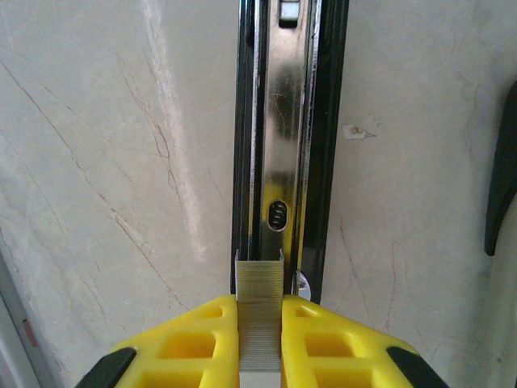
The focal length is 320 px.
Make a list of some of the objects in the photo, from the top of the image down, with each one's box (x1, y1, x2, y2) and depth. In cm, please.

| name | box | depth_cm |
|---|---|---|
| black plastic object | [230, 0, 349, 303] | 9.6 |
| black plastic object | [485, 82, 517, 255] | 9.7 |

